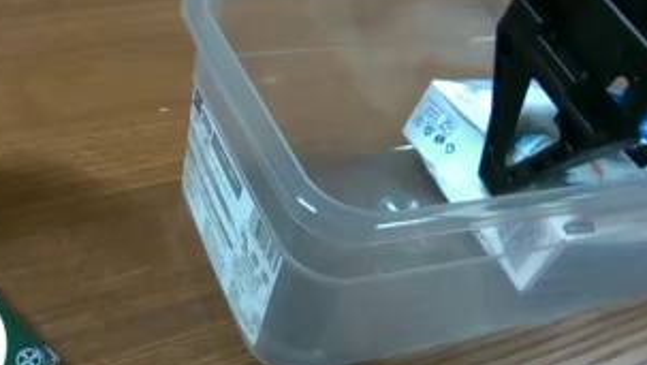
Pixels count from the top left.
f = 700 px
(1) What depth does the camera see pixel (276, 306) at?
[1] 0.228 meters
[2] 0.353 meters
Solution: 1
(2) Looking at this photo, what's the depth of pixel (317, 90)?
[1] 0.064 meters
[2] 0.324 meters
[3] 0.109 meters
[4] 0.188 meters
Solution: 2
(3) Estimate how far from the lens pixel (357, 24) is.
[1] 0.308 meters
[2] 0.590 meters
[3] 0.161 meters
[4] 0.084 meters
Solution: 1
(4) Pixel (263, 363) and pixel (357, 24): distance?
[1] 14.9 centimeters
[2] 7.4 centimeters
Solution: 1
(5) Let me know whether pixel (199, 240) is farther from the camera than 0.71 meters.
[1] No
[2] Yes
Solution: 1
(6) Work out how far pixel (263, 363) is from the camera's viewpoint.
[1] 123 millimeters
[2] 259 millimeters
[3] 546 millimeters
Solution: 2
